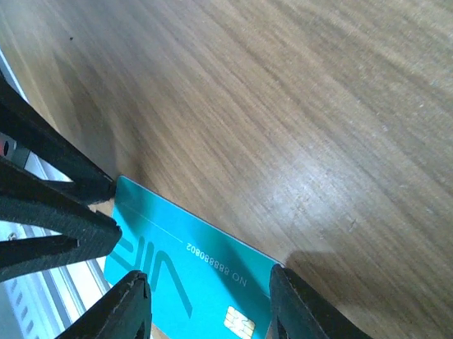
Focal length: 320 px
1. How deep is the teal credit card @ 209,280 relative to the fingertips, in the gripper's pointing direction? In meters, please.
About 0.016 meters
